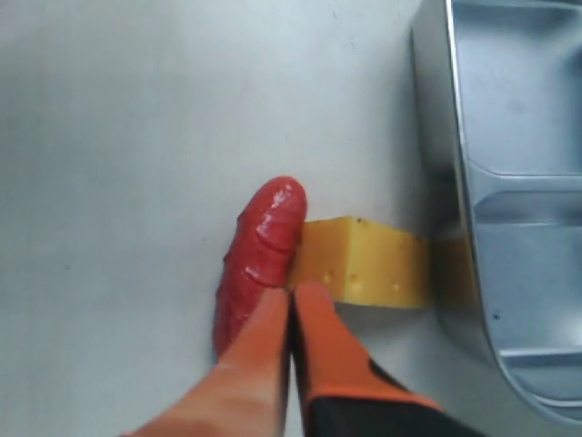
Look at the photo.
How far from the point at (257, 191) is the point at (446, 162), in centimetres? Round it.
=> about 9 cm
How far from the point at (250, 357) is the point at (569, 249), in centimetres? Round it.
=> about 21 cm
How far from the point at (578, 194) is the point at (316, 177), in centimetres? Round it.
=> about 12 cm
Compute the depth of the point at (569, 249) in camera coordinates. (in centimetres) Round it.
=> about 23 cm
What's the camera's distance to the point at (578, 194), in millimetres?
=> about 198 mm
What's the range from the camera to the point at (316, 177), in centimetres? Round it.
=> about 23 cm
